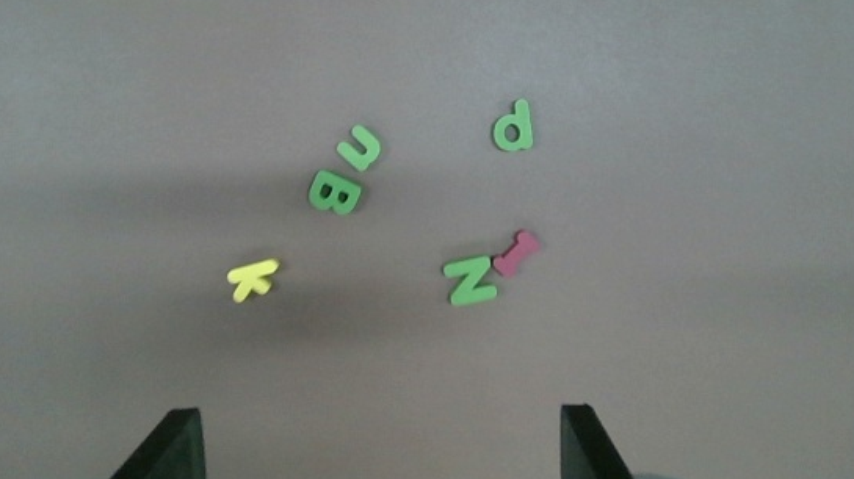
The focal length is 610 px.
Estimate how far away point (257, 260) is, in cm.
40.9
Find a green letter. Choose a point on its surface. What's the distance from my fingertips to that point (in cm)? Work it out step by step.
Where the fingertips would meet: at (383, 415), depth ≈ 16.4 cm
Green letter: at (334, 193), depth ≈ 39.8 cm
Forward = object depth - fingertip depth = 39.8 - 16.4 = 23.4 cm
Right of the fingertips ≈ -4.7 cm
Down from the fingertips ≈ -6.1 cm
Straight-line distance = √(forward² + right² + down²) = √(23.4² + (-4.7)² + (-6.1)²) = 24.6 cm
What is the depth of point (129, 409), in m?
0.422
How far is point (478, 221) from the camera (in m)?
0.407
